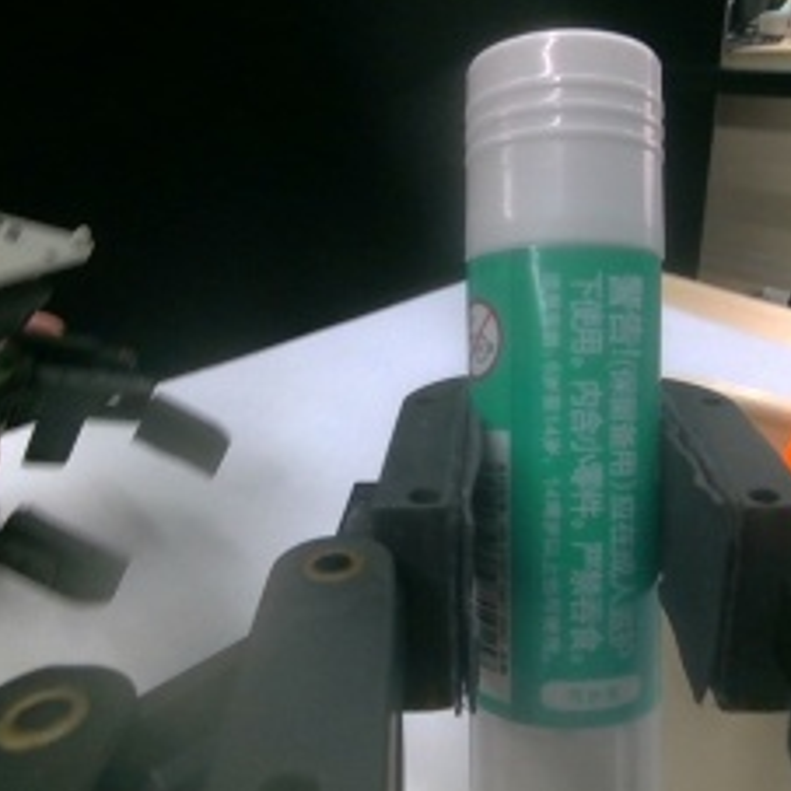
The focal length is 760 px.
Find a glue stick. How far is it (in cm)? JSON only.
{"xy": [561, 85], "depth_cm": 8.6}
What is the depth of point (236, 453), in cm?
41.9
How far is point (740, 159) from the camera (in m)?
1.57
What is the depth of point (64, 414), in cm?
31.2
